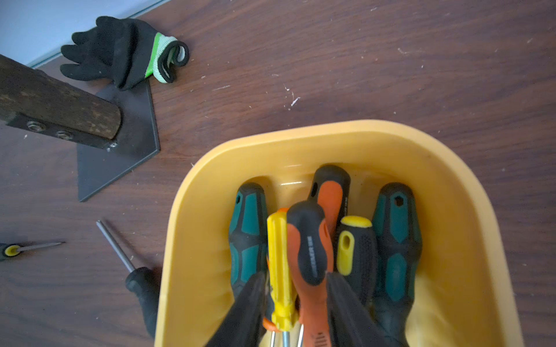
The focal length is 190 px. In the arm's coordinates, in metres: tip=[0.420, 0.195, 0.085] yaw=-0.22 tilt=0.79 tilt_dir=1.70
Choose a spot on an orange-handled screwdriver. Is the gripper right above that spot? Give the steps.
Orange-handled screwdriver: pixel (309, 243)
Going straight down, the gripper lands at: (295, 279)
Gap right in the image ≈ 0.009 m
Gap up in the image ≈ 0.017 m
Image right, in the arm's axes = (cos(yaw), sin(yaw)) = (cos(-0.22), sin(-0.22)) = (0.976, -0.218)
Image up, in the arm's axes = (-sin(yaw), cos(yaw)) = (0.218, 0.976)
Move = gap right × image right + gap up × image up = 0.009 × (0.976, -0.218) + 0.017 × (0.218, 0.976) = (0.012, 0.015) m
New position = tip + move = (0.420, 0.195) + (0.012, 0.015) = (0.432, 0.210) m
Distance to move = √(0.012² + 0.015²) = 0.019 m
Lined up (within 0.02 m)? 0.019 < 0.02, so yes
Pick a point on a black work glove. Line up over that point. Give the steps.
Black work glove: pixel (122, 51)
Going straight down, the gripper lands at: (295, 279)
Gap right in the image ≈ -0.241 m
Gap up in the image ≈ 0.236 m
Image right, in the arm's axes = (cos(yaw), sin(yaw)) = (cos(-0.22), sin(-0.22)) = (0.976, -0.218)
Image up, in the arm's axes = (-sin(yaw), cos(yaw)) = (0.218, 0.976)
Move = gap right × image right + gap up × image up = -0.241 × (0.976, -0.218) + 0.236 × (0.218, 0.976) = (-0.184, 0.283) m
New position = tip + move = (0.420, 0.195) + (-0.184, 0.283) = (0.236, 0.478) m
Distance to move = √((-0.184)² + 0.283²) = 0.338 m
Lined up to begin with (within 0.02 m)? 0.338 ≥ 0.02, so no
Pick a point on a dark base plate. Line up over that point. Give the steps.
Dark base plate: pixel (103, 165)
Going straight down, the gripper lands at: (295, 279)
Gap right in the image ≈ -0.283 m
Gap up in the image ≈ 0.102 m
Image right, in the arm's axes = (cos(yaw), sin(yaw)) = (cos(-0.22), sin(-0.22)) = (0.976, -0.218)
Image up, in the arm's axes = (-sin(yaw), cos(yaw)) = (0.218, 0.976)
Move = gap right × image right + gap up × image up = -0.283 × (0.976, -0.218) + 0.102 × (0.218, 0.976) = (-0.254, 0.161) m
New position = tip + move = (0.420, 0.195) + (-0.254, 0.161) = (0.166, 0.356) m
Distance to move = √((-0.254)² + 0.161²) = 0.301 m
Lined up to begin with (within 0.02 m)? 0.301 ≥ 0.02, so no
